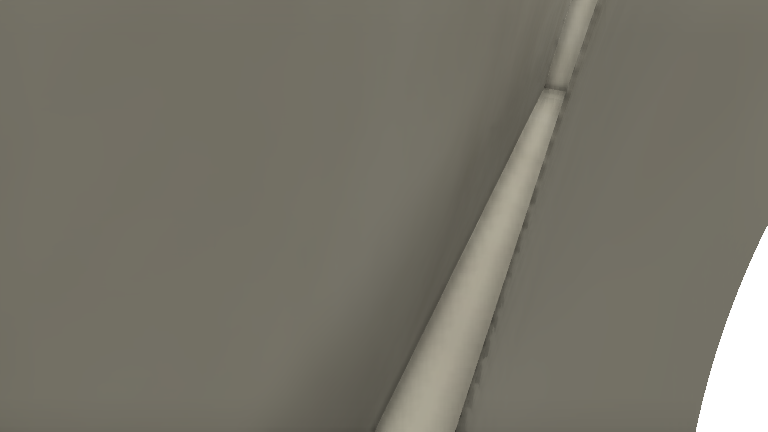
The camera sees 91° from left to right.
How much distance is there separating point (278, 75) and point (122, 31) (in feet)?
0.178

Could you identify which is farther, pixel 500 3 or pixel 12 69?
pixel 500 3

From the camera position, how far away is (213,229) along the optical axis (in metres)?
0.128

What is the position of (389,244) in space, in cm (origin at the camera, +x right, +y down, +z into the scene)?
(0.5, 2.4, 31.6)

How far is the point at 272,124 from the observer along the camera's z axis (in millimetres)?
138

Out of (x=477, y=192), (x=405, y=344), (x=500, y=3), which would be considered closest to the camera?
(x=500, y=3)

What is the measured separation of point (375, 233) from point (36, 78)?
21.6cm

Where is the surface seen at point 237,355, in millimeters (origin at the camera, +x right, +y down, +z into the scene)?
(-63, 60, 164)

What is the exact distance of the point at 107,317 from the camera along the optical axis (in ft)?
0.335

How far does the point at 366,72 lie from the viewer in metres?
0.190

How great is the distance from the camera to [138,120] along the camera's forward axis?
9.3 cm

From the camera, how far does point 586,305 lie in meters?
0.037

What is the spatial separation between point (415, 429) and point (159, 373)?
0.488 metres

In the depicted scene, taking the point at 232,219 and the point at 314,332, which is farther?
the point at 314,332

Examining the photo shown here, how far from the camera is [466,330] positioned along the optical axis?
0.667 m

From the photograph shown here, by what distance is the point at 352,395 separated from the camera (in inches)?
14.10

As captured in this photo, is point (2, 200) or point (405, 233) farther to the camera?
point (405, 233)

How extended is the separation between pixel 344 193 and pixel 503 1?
1.149ft

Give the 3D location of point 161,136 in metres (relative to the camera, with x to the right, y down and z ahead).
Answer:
(-0.059, -0.021, 0.100)

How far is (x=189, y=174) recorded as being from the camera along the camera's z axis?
112 millimetres

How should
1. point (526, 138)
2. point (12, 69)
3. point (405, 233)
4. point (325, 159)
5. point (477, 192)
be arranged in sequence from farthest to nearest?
1. point (526, 138)
2. point (477, 192)
3. point (405, 233)
4. point (325, 159)
5. point (12, 69)

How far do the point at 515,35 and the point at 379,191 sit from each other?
454 millimetres

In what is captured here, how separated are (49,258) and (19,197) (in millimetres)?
16
